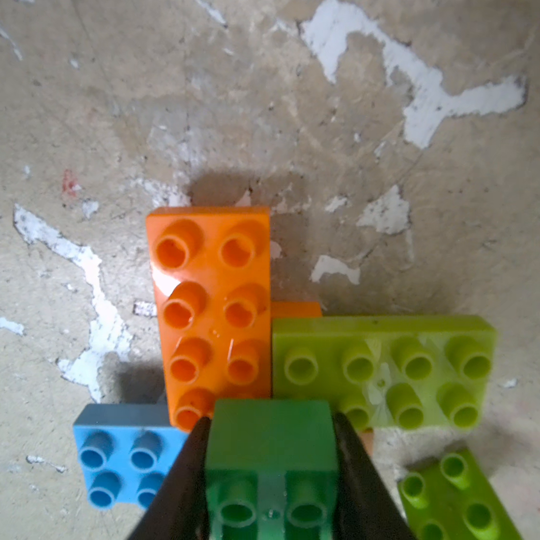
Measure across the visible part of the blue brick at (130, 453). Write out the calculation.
True size ≈ 3.3 cm
Opposite edges: (129, 404), (132, 504)
Size in the image = √((132 - 129)² + (504 - 404)²) = 100 px
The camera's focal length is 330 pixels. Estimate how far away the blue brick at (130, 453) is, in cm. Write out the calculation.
Depth = focal length · true size / size in the image = 330 · 3.3 / 100 = 10.9 cm
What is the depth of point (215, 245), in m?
0.083
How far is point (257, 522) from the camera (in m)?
0.080
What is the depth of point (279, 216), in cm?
10.1
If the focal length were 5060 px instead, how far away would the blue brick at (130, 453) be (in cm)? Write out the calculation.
Depth = focal length · true size / size in the image = 5060 · 3.3 / 100 = 167.0 cm
